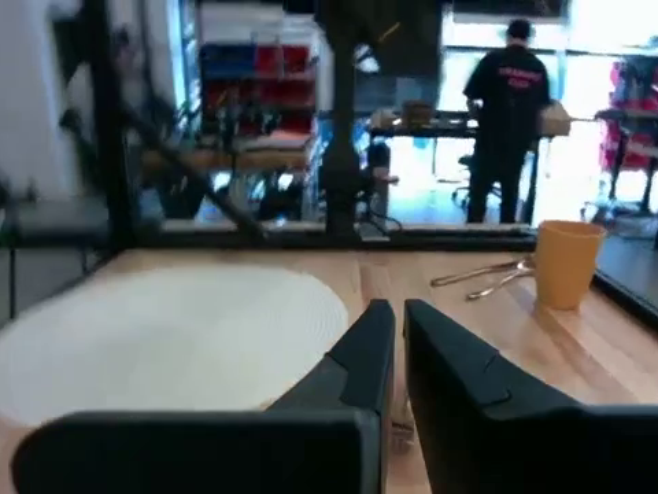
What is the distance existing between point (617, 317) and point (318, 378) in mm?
583

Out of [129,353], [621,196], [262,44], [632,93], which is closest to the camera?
[129,353]

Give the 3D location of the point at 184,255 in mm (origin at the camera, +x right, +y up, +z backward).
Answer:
(-231, -14, -744)

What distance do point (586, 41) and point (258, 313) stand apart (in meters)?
4.870

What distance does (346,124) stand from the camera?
70.1 centimetres

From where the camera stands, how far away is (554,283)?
0.537m

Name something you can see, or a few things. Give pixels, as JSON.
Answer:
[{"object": "person", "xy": [507, 117]}]

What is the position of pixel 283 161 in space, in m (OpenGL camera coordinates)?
(-0.233, 0.446, -2.355)

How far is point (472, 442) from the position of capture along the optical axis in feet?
0.194

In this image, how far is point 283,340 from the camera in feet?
1.564

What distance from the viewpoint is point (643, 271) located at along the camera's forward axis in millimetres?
2931

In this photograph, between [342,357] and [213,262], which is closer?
[342,357]

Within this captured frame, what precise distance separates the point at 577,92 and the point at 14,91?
15.791 feet

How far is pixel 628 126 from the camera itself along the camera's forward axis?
3.986 meters

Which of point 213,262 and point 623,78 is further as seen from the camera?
point 623,78

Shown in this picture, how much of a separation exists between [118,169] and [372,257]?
433 millimetres

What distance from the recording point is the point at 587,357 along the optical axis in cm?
43.9

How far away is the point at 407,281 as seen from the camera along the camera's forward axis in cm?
63.7
